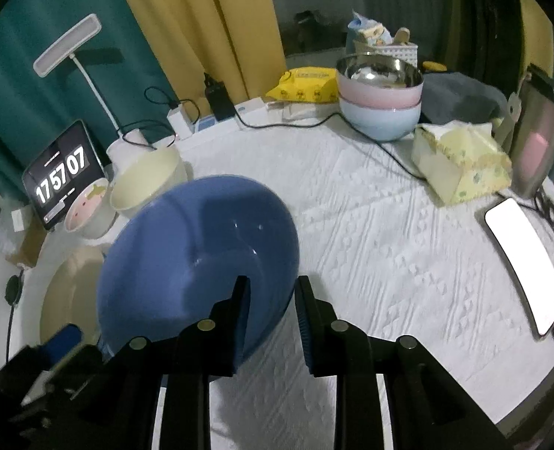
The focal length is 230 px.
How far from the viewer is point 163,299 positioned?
0.607ft

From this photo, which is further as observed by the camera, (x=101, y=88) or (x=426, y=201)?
(x=101, y=88)

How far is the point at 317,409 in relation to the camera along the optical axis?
131 mm

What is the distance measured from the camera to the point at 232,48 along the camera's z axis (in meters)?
0.33

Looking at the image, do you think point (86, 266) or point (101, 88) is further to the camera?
point (101, 88)

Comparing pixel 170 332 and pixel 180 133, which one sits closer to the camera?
pixel 170 332

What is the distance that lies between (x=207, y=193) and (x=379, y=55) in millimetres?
299

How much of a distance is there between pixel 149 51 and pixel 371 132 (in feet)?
1.49

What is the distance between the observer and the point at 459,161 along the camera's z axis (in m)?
0.16

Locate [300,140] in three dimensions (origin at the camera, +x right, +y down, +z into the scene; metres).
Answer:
(0.036, -0.128, 0.330)

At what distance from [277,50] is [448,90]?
1.030 feet

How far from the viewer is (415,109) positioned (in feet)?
0.71

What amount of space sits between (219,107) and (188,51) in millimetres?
126

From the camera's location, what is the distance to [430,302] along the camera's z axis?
156 millimetres

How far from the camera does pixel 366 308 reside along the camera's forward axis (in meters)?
0.17

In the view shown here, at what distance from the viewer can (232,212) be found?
194 millimetres

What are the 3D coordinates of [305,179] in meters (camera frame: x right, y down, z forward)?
(0.035, -0.056, 0.278)

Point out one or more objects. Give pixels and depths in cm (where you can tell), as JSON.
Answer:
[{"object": "desk lamp", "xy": [71, 49]}, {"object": "white textured tablecloth", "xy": [368, 246], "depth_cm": 20.4}, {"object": "phone", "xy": [524, 265]}, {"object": "yellow packet", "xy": [304, 85], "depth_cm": 33.3}, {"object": "tissue box", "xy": [460, 169], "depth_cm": 15.9}]
